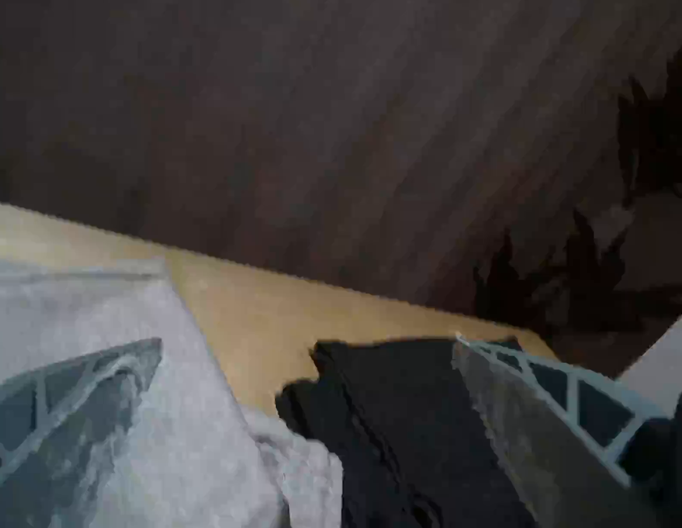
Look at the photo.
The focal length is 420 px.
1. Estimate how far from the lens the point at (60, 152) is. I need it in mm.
745
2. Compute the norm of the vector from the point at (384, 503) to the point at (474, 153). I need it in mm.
1060
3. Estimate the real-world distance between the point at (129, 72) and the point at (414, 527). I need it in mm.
810
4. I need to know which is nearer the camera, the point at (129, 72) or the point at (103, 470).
point at (103, 470)
